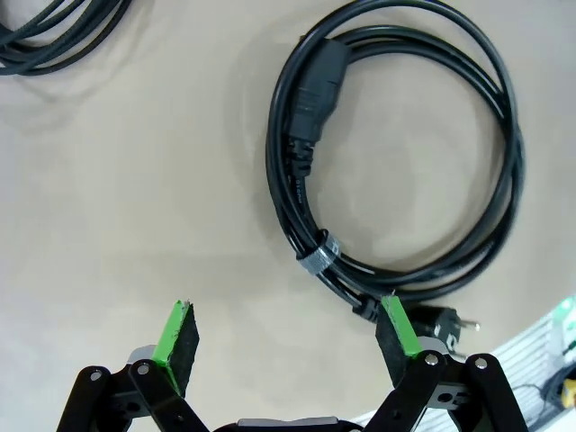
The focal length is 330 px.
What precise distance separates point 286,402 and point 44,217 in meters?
0.208

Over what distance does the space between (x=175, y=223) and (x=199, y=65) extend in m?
0.082

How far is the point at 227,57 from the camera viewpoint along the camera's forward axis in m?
0.140

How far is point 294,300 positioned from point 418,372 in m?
0.103

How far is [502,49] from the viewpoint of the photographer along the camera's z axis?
0.140m

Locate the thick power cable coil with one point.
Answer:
(310,108)

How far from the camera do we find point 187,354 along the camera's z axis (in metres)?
0.120

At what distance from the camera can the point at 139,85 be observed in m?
0.141

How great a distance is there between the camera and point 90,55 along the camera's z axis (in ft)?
0.436

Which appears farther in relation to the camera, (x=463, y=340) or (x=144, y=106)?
(x=463, y=340)

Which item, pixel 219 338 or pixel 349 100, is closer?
pixel 349 100

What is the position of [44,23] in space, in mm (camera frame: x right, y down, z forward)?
(-127, -104, 113)

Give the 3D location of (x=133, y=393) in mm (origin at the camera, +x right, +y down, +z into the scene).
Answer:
(-49, 55, 87)

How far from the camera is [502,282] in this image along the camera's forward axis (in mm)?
190

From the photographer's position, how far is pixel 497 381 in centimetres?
7.7

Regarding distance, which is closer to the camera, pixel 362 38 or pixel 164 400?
pixel 164 400

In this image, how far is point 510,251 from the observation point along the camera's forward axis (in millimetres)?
183

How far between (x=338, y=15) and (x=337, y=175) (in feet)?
0.254
